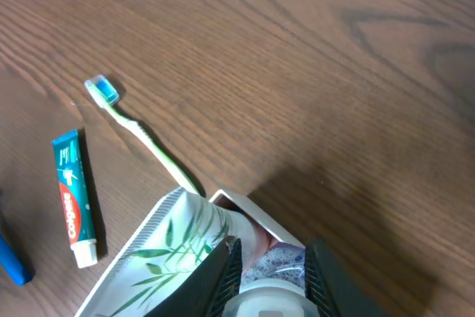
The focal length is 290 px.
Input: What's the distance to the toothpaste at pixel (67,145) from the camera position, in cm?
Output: 31.8
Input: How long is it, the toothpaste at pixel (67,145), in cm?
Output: 14.6
